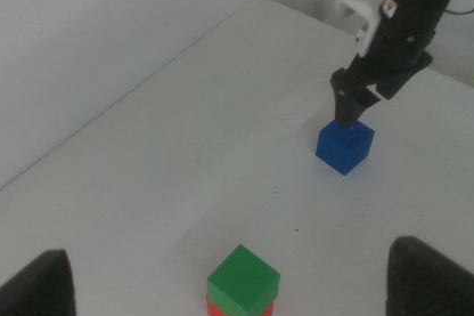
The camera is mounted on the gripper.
Q: If the green cube at column 243, row 283 had been mistakenly moved to exactly where the blue cube at column 344, row 144 is, which way would it need to go back in the image, right or left?
A: Left
Q: To separate the green cube at column 243, row 283 from the blue cube at column 344, row 144 by inserting the gripper between them, on which side of the blue cube at column 344, row 144 does it enter in the image, right or left?
A: Left
